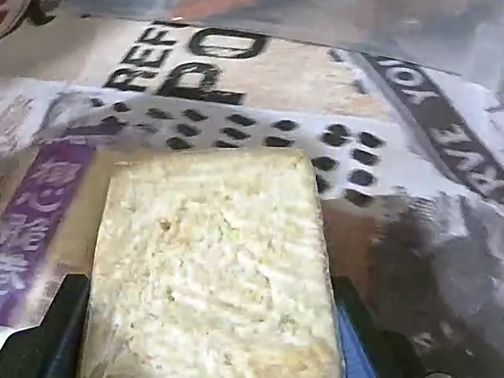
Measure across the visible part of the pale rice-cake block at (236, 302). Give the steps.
True size ≈ 5.3 cm
Opposite edges: (90, 306), (332, 300)
Apparent size = √((332 − 90)² + (306 − 300)²) = 242 px
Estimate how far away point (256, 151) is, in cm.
13.7
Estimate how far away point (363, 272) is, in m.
0.146
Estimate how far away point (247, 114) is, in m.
0.210
